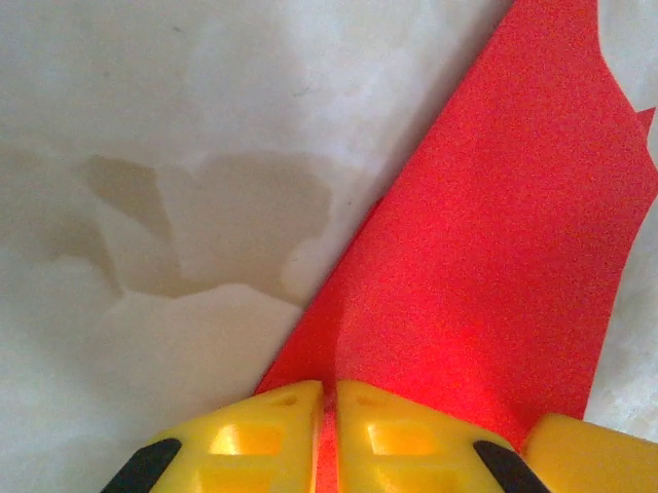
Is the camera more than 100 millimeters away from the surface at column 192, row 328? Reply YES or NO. NO.
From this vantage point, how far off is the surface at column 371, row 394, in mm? 80 millimeters.
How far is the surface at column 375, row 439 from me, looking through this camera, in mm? 71 millimeters.
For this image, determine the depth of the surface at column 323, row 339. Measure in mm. 85 millimeters.
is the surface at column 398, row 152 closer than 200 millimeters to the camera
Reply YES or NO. YES.
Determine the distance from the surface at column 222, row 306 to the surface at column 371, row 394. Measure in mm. 34 millimeters.
